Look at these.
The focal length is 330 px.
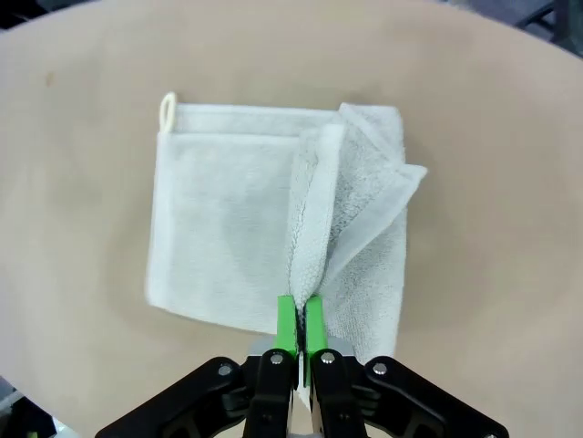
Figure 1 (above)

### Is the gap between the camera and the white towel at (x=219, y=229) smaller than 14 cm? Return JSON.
{"estimate": false}

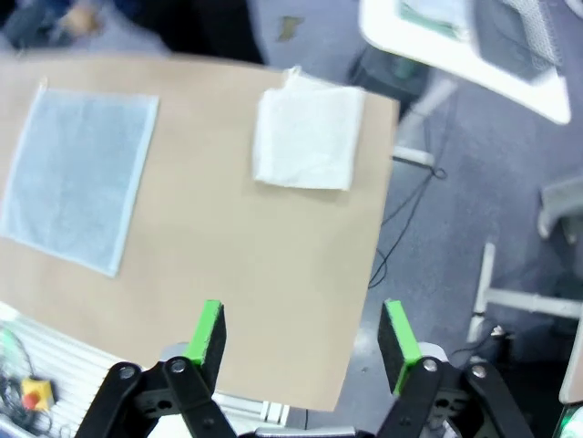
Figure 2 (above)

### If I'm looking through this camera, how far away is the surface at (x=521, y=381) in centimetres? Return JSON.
{"estimate_cm": 102.7}

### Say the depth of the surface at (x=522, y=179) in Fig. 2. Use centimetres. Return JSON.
{"estimate_cm": 154.8}

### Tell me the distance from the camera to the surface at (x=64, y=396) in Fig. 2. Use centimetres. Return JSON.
{"estimate_cm": 62.8}

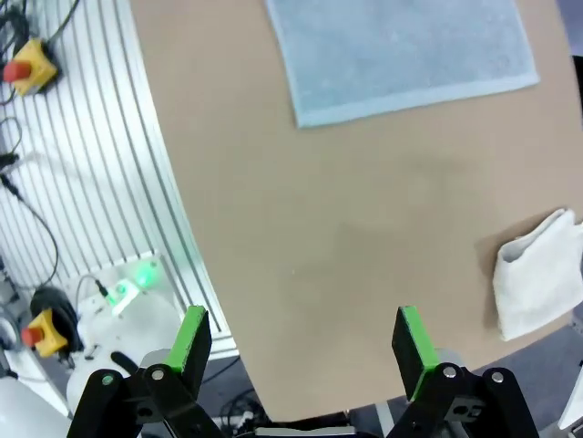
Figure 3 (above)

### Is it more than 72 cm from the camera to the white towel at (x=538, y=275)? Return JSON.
{"estimate": false}

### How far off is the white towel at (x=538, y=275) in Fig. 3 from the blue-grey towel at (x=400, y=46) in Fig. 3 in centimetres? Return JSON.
{"estimate_cm": 37.3}

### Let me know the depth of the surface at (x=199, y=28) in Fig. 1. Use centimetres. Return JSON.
{"estimate_cm": 26.3}

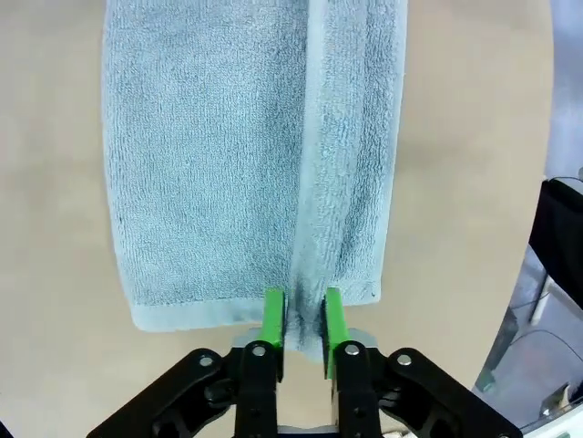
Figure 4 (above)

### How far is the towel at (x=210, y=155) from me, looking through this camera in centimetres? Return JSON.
{"estimate_cm": 17.2}

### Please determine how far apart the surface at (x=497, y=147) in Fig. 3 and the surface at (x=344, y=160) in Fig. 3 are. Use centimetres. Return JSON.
{"estimate_cm": 20.7}

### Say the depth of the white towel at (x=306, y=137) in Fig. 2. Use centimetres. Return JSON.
{"estimate_cm": 55.5}

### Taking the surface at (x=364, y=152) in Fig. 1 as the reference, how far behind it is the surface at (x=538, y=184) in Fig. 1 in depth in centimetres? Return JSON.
{"estimate_cm": 5.3}

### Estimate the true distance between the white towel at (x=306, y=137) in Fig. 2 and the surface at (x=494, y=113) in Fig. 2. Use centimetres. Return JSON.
{"estimate_cm": 159.1}

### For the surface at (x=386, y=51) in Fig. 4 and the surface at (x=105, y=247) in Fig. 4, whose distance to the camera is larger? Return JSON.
{"estimate": "surface at (x=105, y=247) in Fig. 4"}

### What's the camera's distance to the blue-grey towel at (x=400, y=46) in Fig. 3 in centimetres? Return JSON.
{"estimate_cm": 32.4}

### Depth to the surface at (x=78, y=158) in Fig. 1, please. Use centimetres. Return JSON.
{"estimate_cm": 30.0}

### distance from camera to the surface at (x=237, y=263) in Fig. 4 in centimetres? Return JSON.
{"estimate_cm": 19.5}

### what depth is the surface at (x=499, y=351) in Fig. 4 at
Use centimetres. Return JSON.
{"estimate_cm": 91.3}

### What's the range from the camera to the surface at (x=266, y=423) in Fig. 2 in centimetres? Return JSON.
{"estimate_cm": 65.1}

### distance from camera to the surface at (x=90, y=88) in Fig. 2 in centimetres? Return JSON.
{"estimate_cm": 56.5}

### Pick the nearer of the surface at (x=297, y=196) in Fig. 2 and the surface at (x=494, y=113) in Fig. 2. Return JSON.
{"estimate": "surface at (x=297, y=196) in Fig. 2"}

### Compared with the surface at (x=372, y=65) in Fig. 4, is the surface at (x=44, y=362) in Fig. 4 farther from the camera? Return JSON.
{"estimate": true}

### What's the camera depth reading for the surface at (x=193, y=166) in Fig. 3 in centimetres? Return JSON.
{"estimate_cm": 35.6}

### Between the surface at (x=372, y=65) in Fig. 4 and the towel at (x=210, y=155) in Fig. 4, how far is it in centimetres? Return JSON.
{"estimate_cm": 9.9}

